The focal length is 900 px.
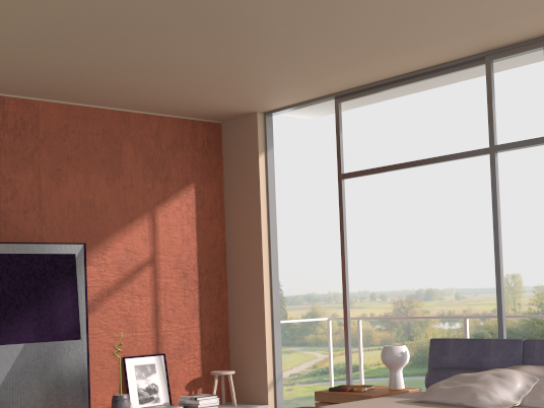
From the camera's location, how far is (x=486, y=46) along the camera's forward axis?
22.5 ft

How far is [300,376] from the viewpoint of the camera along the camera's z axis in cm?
2542

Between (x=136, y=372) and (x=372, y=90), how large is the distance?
3.39 m

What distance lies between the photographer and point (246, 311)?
9002 millimetres

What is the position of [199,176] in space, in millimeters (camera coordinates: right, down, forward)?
(-730, -278, 9162)

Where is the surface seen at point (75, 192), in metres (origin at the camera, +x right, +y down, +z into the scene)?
(-1.78, -0.10, 8.25)

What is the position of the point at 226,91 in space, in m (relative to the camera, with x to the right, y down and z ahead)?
(-0.40, -0.99, 8.09)

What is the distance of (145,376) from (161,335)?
1.43 feet

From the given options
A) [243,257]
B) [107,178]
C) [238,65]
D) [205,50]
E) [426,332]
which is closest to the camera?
[205,50]

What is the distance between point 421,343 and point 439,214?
377cm

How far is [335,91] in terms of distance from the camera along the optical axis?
27.0 ft

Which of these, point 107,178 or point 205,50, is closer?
point 205,50

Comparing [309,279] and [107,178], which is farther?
[309,279]

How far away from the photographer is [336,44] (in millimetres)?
6683

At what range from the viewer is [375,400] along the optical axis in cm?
623

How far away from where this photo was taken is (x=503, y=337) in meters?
6.78

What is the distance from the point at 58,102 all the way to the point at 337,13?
328 cm

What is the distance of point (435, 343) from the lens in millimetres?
6750

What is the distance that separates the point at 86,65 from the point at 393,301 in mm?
19654

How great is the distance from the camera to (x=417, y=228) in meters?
25.9

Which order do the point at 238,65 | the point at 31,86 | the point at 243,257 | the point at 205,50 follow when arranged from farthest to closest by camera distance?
the point at 243,257, the point at 31,86, the point at 238,65, the point at 205,50

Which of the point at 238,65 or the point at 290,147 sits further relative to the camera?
the point at 290,147

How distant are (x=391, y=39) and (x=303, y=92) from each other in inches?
68.4
